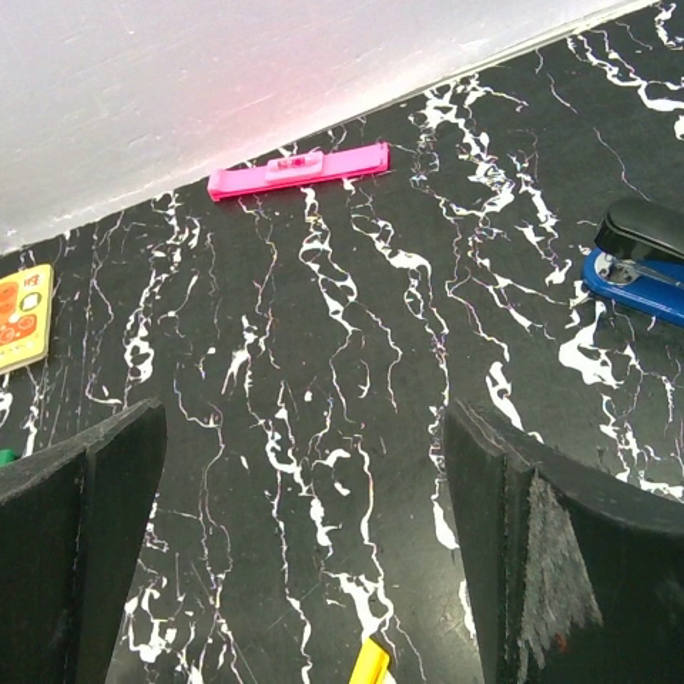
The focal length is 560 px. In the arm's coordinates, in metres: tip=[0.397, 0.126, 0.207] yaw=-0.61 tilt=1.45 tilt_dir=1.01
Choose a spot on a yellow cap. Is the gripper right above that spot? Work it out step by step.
Yellow cap: at (372, 661)
Going straight down, the gripper lands at: (428, 554)
Offset right in the picture ≈ -0.031 m
Offset up in the picture ≈ -0.051 m
Picture right, in the arm's axes = (cos(yaw), sin(yaw)) = (cos(-0.61), sin(-0.61)) = (0.820, -0.573)
Picture up, in the arm's axes = (-sin(yaw), cos(yaw)) = (0.573, 0.820)
Move = offset right × picture right + offset up × picture up = -0.031 × (0.820, -0.573) + (-0.051) × (0.573, 0.820) = (-0.055, -0.024) m
Goal = tip + move = (0.397, 0.126) + (-0.055, -0.024) = (0.342, 0.102) m
Distance to move = √((-0.055)² + (-0.024)²) = 0.060 m
Lined up (within 0.02 m)? 0.060 ≥ 0.02, so no
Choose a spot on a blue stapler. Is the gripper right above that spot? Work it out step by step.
Blue stapler: at (661, 262)
Going straight down, the gripper lands at: (428, 554)
Offset right in the picture ≈ 0.147 m
Offset up in the picture ≈ 0.128 m
Picture right, in the arm's axes = (cos(yaw), sin(yaw)) = (cos(-0.61), sin(-0.61)) = (0.820, -0.573)
Picture up, in the arm's axes = (-sin(yaw), cos(yaw)) = (0.573, 0.820)
Move = offset right × picture right + offset up × picture up = 0.147 × (0.820, -0.573) + 0.128 × (0.573, 0.820) = (0.194, 0.021) m
Goal = tip + move = (0.397, 0.126) + (0.194, 0.021) = (0.591, 0.147) m
Distance to move = √(0.194² + 0.021²) = 0.195 m
Lined up (within 0.02 m)? 0.195 ≥ 0.02, so no
